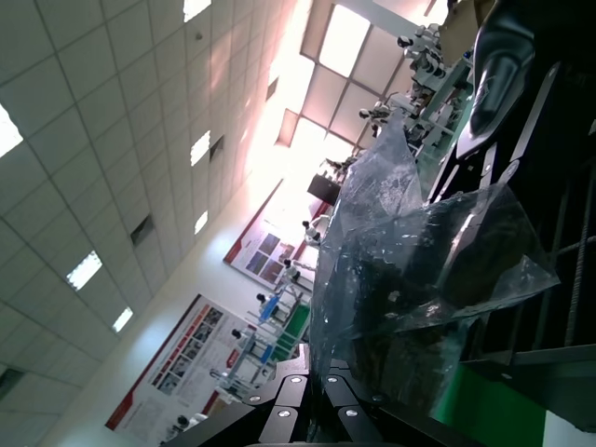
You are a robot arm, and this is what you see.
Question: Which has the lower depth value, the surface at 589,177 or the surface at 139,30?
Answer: The surface at 589,177 sits closer.

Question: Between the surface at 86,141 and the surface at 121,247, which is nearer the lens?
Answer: It's the surface at 86,141.

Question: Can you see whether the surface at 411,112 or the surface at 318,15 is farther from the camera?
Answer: The surface at 318,15, by depth.

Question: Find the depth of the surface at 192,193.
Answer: About 7.20 m from the camera.

